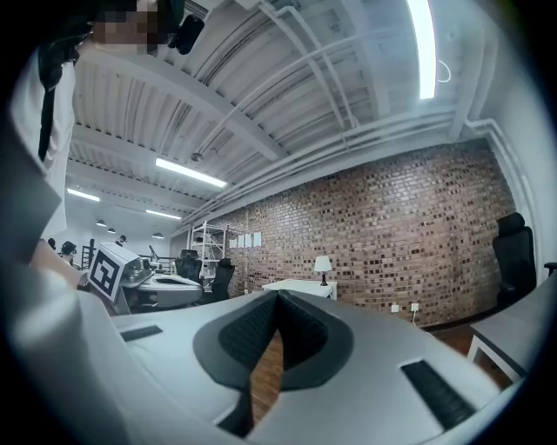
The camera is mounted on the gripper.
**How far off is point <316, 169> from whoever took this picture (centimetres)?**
I'd estimate 201.4 centimetres.

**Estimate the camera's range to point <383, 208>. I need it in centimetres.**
Point <383, 208> sits about 135.7 centimetres away.

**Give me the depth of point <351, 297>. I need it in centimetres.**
About 138.8 centimetres.

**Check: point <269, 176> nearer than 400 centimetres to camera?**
Yes

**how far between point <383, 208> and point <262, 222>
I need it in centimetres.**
About 199.2 centimetres, straight-line.

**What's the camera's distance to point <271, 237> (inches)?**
Its depth is about 91.1 inches.

